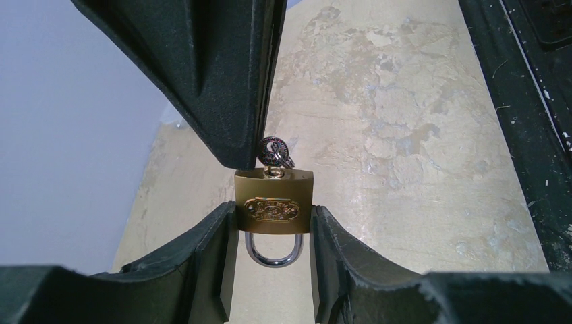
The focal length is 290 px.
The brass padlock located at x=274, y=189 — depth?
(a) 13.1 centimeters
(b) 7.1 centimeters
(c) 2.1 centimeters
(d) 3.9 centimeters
a
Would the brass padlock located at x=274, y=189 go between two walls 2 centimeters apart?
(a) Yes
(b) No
b
